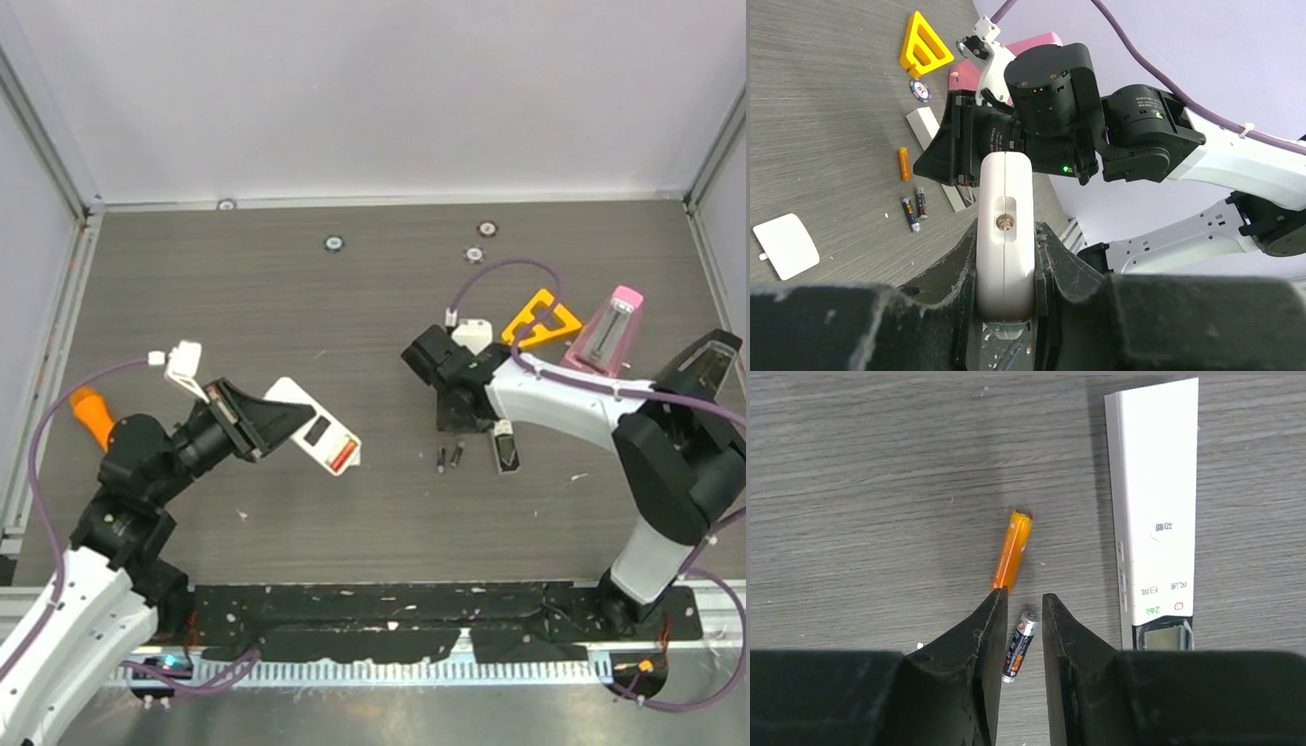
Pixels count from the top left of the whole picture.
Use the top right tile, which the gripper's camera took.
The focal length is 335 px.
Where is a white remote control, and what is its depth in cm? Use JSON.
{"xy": [1004, 224], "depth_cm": 9.5}
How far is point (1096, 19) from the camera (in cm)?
75.5
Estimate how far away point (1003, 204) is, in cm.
9.8
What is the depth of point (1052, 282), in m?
0.081
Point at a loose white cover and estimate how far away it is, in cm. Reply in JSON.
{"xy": [785, 246], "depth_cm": 27.2}
